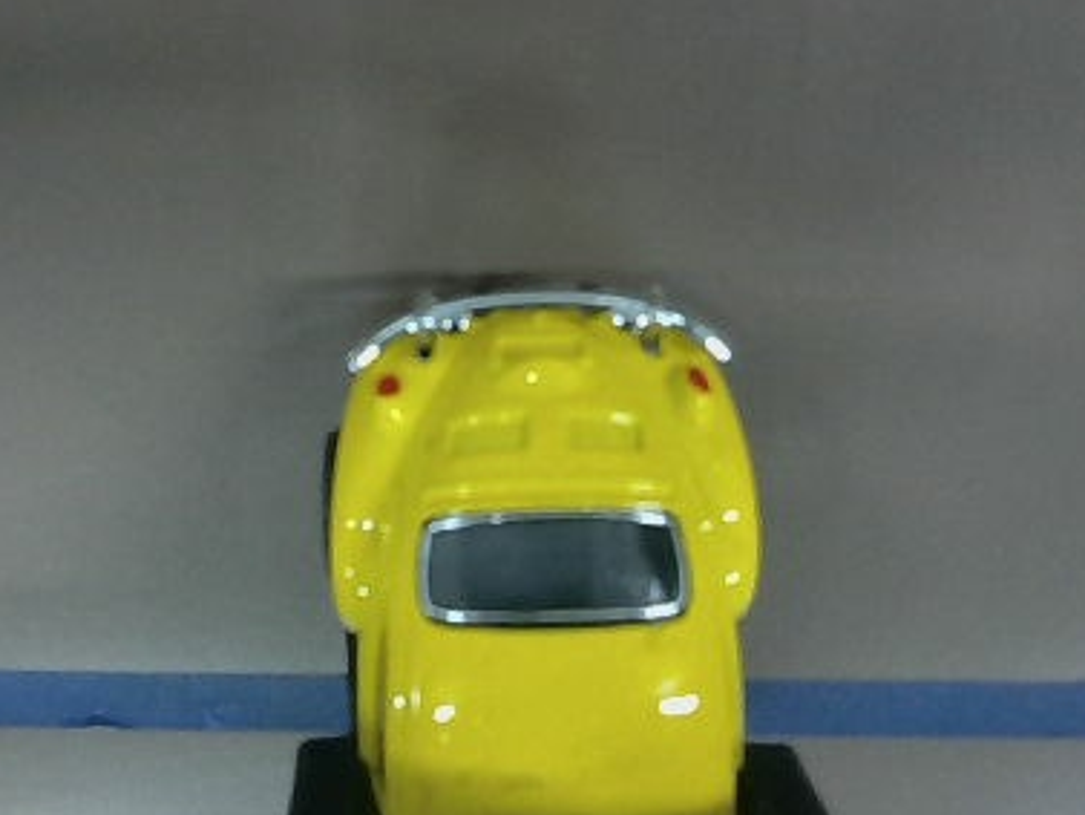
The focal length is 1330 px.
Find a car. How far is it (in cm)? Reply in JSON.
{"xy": [542, 485], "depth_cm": 13.5}
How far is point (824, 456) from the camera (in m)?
0.167
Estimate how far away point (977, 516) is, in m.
0.170
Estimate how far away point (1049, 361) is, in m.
0.160
